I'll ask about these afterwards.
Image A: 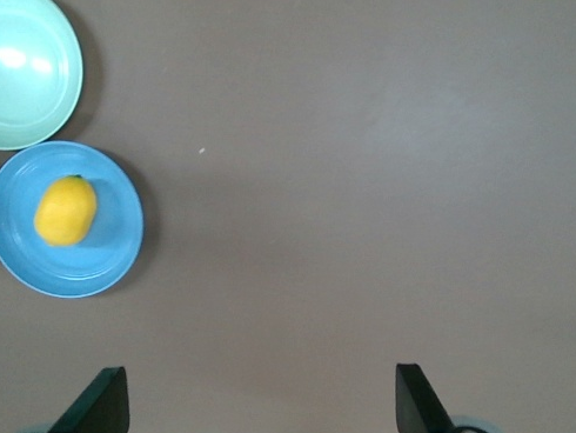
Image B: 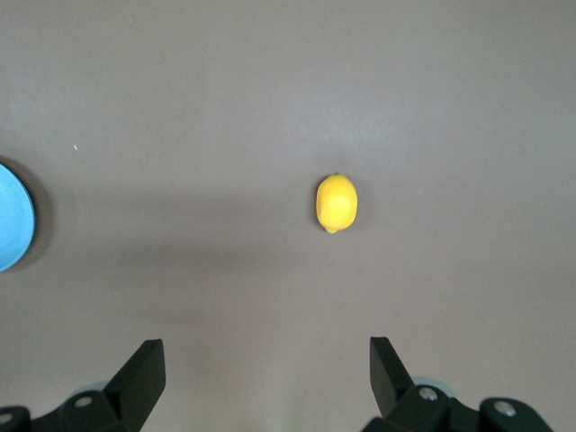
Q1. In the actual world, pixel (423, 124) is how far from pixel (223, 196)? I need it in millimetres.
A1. The vector from pixel (423, 124) to pixel (223, 196) has a length of 340 mm.

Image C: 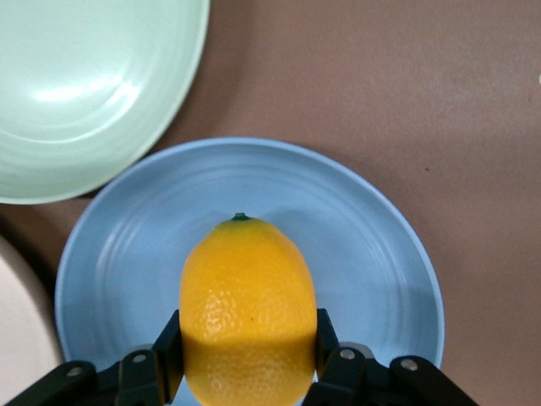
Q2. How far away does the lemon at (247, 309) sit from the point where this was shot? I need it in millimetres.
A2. The image puts the lemon at (247, 309) at a depth of 120 mm.

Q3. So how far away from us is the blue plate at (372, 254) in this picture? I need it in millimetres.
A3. The image puts the blue plate at (372, 254) at a depth of 164 mm.

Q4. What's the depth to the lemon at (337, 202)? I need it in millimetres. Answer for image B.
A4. The camera depth at the lemon at (337, 202) is 508 mm.

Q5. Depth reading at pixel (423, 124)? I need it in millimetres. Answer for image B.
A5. In camera coordinates, pixel (423, 124) has a depth of 552 mm.

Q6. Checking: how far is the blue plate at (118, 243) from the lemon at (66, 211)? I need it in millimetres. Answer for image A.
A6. The direct distance between the blue plate at (118, 243) and the lemon at (66, 211) works out to 80 mm.

